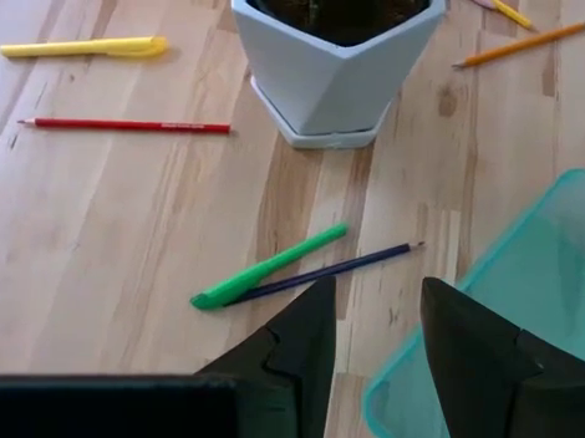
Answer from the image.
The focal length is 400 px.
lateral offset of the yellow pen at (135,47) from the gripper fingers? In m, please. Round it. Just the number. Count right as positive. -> -0.21
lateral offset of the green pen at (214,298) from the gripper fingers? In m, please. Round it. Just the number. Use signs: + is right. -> -0.11
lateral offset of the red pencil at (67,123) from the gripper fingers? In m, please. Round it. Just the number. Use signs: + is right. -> -0.25
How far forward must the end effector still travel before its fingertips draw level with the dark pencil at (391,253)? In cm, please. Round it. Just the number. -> 22
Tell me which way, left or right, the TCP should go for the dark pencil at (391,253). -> right
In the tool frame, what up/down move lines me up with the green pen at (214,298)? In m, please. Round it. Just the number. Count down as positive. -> 0.10
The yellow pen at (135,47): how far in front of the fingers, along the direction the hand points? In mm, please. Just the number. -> 302
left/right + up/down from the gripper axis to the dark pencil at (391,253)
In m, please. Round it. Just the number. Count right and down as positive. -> (0.03, 0.08)
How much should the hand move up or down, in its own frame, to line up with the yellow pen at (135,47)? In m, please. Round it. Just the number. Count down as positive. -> -0.09
